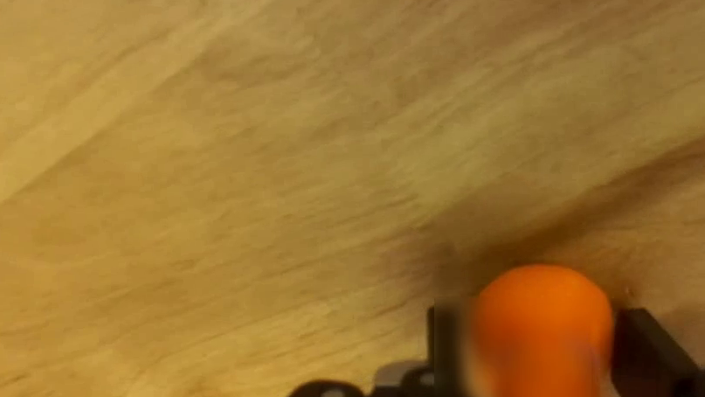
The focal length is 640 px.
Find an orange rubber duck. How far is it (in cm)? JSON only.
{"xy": [545, 357], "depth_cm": 14.6}
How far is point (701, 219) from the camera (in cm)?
15.7
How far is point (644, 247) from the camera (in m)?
0.16
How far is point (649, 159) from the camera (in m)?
0.15
